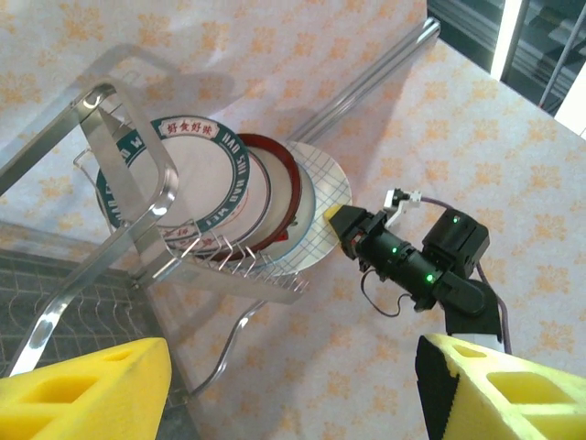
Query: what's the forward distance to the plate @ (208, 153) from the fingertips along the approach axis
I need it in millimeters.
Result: 373mm
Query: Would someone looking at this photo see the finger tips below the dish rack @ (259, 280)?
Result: yes
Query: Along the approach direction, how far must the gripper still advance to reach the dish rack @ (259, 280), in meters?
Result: 0.326m
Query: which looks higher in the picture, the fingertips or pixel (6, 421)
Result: the fingertips
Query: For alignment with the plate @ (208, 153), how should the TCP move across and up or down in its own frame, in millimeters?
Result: left by 108mm; down by 49mm
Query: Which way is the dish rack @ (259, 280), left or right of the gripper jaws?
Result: left
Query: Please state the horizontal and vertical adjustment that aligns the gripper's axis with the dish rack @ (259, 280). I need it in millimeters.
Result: left by 45mm; down by 206mm
